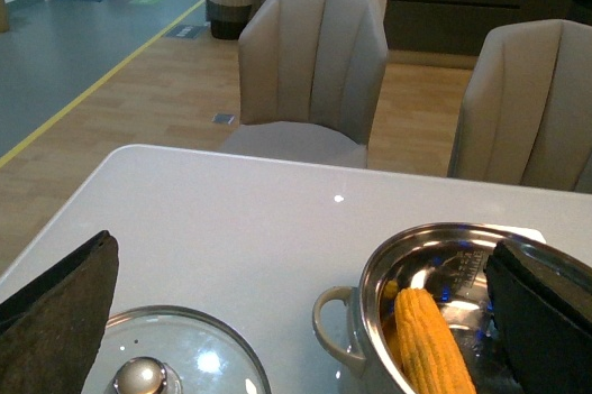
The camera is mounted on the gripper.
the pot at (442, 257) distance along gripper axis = 25 cm
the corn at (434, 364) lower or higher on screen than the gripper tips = Lower
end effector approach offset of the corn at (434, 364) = 14 cm
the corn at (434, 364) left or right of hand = Right
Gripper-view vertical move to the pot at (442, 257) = Down
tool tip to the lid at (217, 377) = 40 cm
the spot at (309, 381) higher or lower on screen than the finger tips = Lower
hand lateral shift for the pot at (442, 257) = Right: 17 cm
